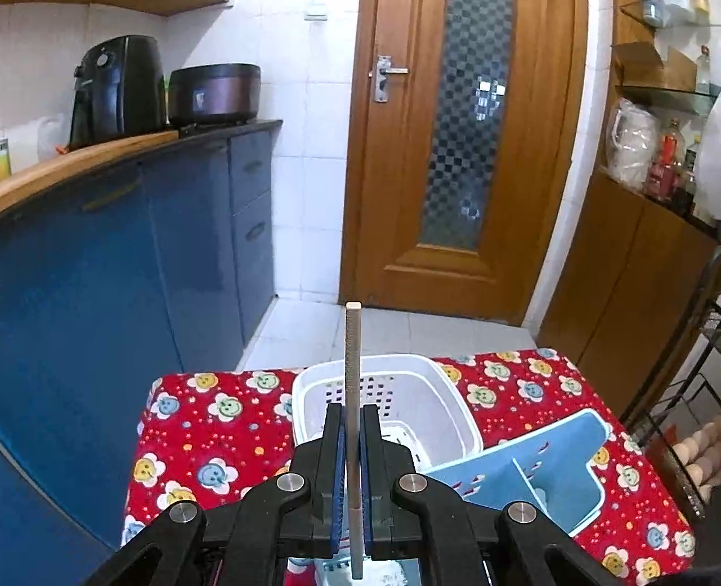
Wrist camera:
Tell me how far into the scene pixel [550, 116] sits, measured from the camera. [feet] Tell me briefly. Estimated at 3.5 ft.
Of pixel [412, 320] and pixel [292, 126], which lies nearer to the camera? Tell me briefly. Pretty sure it's pixel [292, 126].
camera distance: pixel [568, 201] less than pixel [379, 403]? no
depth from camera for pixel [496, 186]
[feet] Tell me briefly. That's 4.1 ft.
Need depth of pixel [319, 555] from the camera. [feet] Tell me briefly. Pixel [319, 555] sits about 0.2 ft away.
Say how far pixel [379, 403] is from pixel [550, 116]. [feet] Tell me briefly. The distance is about 4.3 ft.
